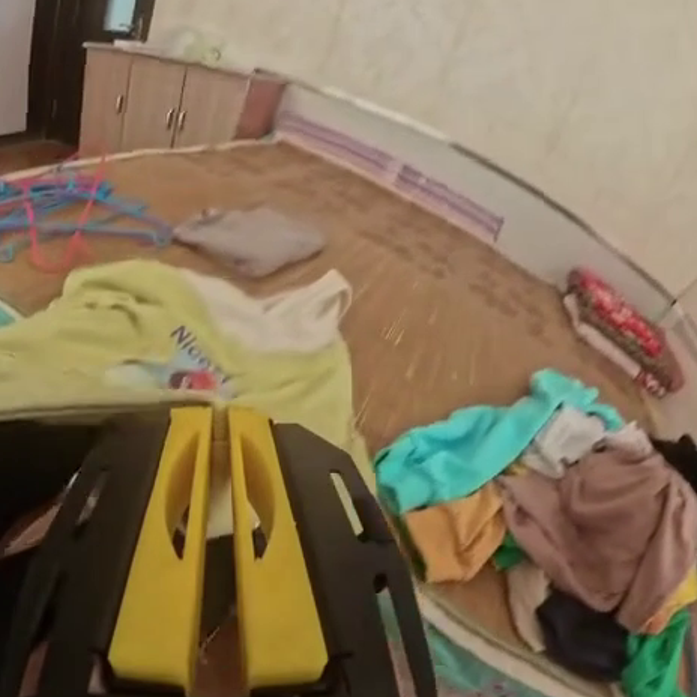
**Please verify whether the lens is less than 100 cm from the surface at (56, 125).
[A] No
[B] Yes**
A

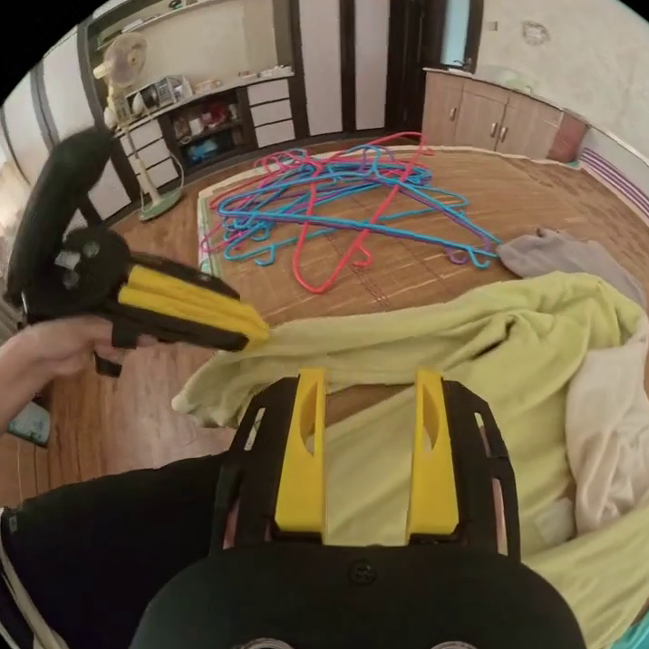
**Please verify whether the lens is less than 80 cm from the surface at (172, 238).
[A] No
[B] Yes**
A

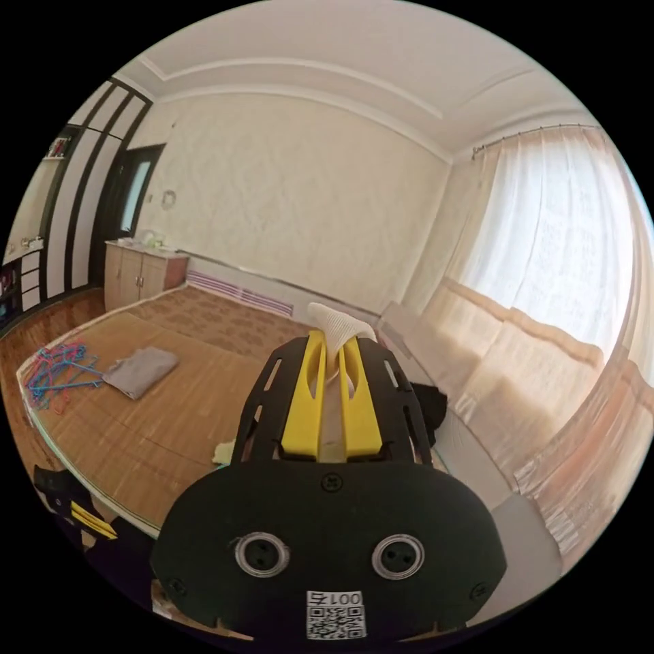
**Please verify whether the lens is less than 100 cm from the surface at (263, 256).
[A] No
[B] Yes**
A

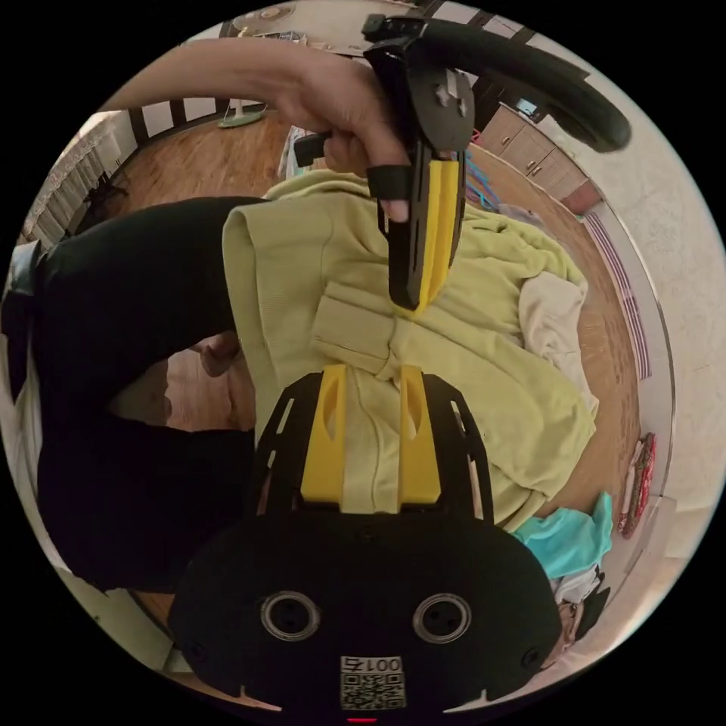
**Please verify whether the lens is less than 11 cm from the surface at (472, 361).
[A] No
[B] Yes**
A

